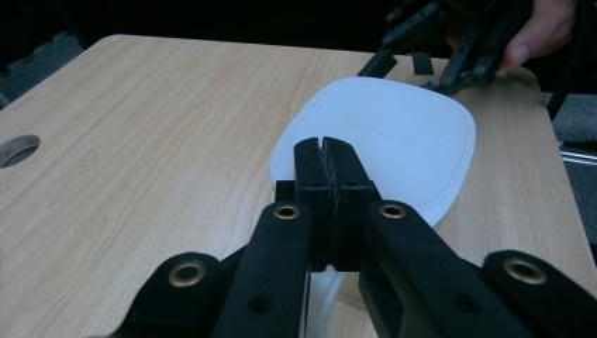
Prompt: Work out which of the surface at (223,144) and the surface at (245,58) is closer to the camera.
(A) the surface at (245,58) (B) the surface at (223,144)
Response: B

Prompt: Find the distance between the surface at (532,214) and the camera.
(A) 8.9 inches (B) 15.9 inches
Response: A

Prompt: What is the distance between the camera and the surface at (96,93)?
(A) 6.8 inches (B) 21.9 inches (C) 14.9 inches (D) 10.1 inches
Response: C

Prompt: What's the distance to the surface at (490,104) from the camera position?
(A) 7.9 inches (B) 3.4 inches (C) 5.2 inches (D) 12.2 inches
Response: D

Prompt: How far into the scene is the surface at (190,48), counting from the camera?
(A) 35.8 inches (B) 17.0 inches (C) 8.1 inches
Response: B

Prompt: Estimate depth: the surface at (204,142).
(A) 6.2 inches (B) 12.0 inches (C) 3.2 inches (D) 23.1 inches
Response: B

